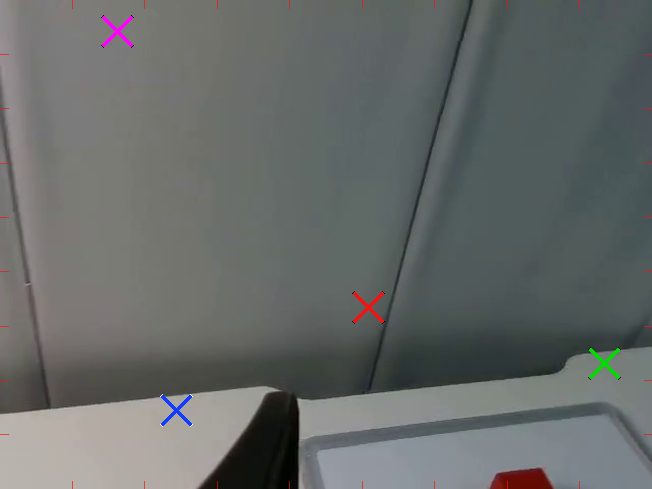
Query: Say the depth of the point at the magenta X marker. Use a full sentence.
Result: Seen from the camera, the point at the magenta X marker lies at a depth of 495 mm.
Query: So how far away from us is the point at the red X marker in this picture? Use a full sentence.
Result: In camera coordinates, the point at the red X marker has a depth of 736 mm.
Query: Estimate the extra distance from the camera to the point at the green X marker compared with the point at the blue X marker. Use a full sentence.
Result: Seen from the camera, the point at the green X marker lies further off than the point at the blue X marker by about 157 mm.
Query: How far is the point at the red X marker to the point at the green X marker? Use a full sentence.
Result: As the crow flies, the point at the red X marker to the point at the green X marker is 349 mm.
